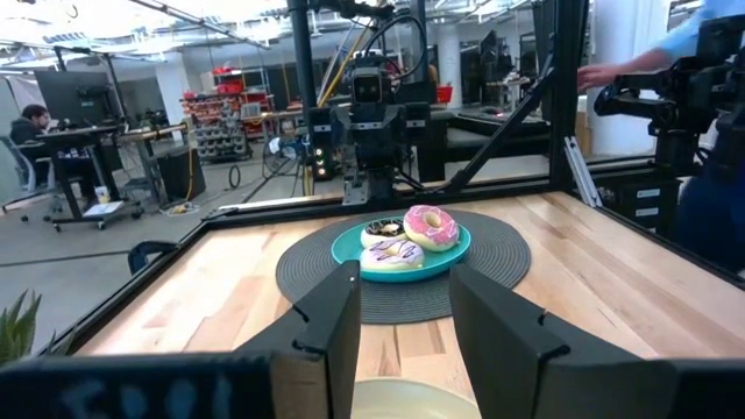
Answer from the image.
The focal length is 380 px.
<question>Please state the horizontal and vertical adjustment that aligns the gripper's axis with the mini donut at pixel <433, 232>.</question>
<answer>Right by 5.8 cm, down by 12.0 cm</answer>
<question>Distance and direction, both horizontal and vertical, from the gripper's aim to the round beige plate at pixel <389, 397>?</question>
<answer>Left by 0.1 cm, down by 15.6 cm</answer>
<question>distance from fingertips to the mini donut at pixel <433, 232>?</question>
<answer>34.8 cm</answer>
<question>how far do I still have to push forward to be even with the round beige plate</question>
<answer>10.7 cm</answer>
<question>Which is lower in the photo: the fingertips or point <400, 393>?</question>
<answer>Point <400, 393></answer>
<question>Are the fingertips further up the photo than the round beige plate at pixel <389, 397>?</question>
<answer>Yes</answer>
